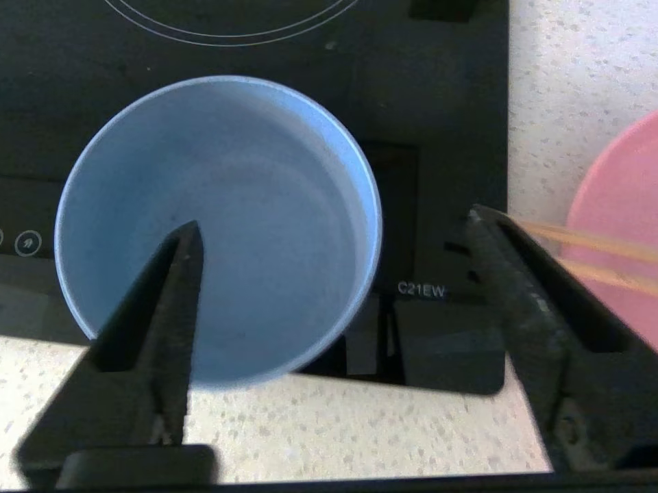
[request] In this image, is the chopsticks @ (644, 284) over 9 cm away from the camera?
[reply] Yes.
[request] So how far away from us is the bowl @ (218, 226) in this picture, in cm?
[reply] Around 20.7 cm.
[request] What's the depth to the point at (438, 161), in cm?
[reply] Around 22.0 cm.
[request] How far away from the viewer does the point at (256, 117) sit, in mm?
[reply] Around 188 mm.
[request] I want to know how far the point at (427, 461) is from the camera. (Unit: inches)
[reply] Around 7.4 in.
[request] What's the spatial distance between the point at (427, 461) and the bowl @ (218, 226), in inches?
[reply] Around 5.4 in.
